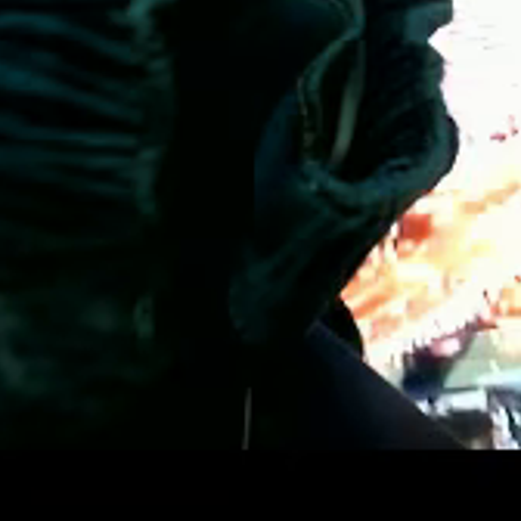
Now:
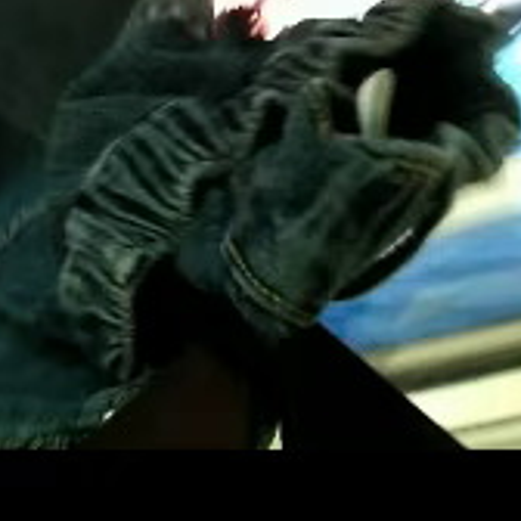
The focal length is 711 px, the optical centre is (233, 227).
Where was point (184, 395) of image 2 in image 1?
on the gripper
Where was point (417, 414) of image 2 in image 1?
on the gripper
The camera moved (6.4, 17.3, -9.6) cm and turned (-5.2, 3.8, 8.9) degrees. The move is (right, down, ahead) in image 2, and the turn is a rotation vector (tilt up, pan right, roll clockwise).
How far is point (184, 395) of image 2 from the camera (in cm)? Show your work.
Same point in image 1: it moves with the camera, so can't triangulate
Estimated depth ≈ 11.4 cm
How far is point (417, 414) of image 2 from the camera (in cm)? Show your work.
Same point in image 1: it moves with the camera, so can't triangulate
Estimated depth ≈ 10.9 cm
